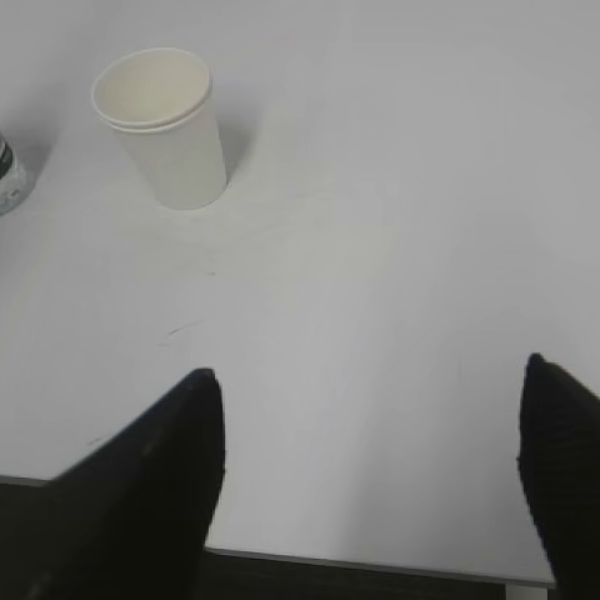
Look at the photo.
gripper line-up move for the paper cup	Left by 5.5 inches; up by 0.6 inches.
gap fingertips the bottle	16.2 inches.
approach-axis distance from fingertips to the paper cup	12.8 inches.
